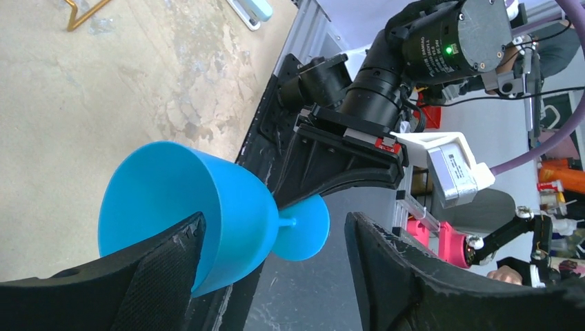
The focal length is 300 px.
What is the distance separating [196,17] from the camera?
0.471 metres

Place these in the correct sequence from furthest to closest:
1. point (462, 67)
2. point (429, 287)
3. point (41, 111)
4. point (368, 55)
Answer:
point (41, 111) → point (368, 55) → point (462, 67) → point (429, 287)

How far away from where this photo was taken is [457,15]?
20.5cm

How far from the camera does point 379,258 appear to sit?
4.23 inches

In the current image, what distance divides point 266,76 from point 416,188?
2.144 m

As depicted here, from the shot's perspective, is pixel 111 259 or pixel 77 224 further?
pixel 77 224

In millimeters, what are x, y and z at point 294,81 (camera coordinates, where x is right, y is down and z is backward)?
(-4, -154, -528)

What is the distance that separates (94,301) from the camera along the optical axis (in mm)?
65

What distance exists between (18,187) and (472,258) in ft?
3.569

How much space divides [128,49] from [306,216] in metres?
0.327

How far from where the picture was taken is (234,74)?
51.0cm

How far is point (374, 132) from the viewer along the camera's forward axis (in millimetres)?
246

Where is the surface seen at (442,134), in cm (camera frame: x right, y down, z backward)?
(11.1, -2.6, -22.6)

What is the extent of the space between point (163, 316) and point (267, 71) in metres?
0.525

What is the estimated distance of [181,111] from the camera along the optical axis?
1.419ft

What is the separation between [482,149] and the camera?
8.131ft

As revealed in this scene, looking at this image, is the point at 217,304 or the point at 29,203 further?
the point at 217,304
